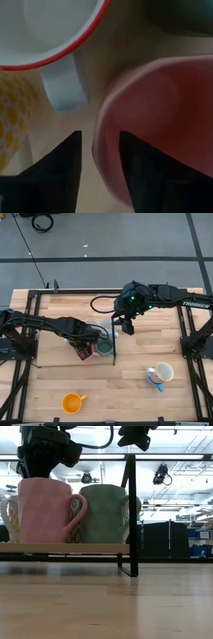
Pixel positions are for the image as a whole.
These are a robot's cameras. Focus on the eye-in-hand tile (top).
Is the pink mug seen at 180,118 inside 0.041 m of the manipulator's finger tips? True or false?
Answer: false
